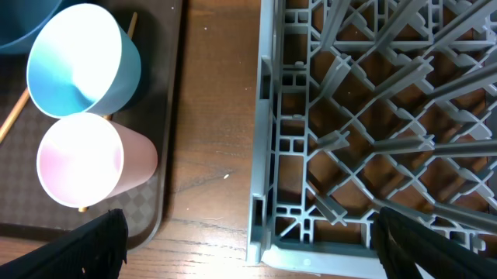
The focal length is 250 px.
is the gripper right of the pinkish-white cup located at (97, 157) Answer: Yes
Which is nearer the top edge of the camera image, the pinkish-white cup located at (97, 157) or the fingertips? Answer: The pinkish-white cup located at (97, 157)
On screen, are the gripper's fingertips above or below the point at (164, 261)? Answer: Above
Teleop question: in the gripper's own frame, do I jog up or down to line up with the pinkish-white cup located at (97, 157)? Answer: down
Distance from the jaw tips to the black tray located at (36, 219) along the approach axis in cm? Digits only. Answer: 15.4
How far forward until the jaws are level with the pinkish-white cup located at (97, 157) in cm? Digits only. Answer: 14.8
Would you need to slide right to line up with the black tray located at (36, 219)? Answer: No
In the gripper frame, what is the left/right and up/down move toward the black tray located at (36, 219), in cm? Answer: left 24.7 / down 13.8
